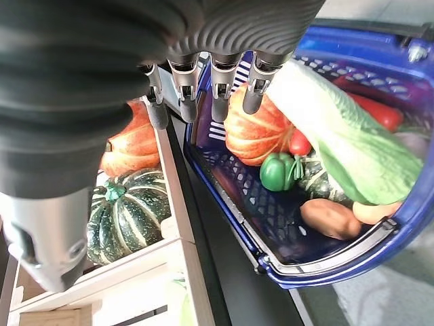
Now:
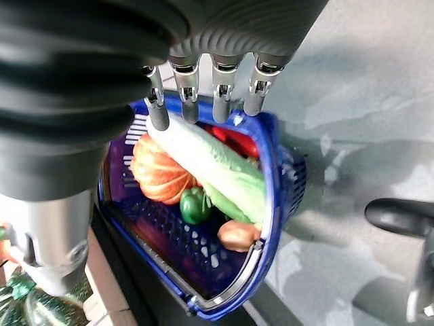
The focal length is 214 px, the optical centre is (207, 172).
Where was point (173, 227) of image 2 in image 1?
[249, 187]
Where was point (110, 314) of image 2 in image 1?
[182, 240]
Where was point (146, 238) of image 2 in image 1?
[224, 186]
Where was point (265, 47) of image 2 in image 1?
on the gripper
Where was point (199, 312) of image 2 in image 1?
[269, 274]
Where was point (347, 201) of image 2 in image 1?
out of view
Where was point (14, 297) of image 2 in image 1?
[106, 199]
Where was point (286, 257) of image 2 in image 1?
hidden
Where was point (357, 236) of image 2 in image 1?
out of view
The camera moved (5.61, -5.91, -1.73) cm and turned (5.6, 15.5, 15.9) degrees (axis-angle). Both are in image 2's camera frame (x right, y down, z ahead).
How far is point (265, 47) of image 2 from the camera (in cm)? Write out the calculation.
Match in image 1: it moves with the camera, so can't triangulate
Estimated depth ≈ 8.0 cm
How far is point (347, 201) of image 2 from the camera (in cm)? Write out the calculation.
Match in image 1: out of view, so can't triangulate
Estimated depth ≈ 57.5 cm
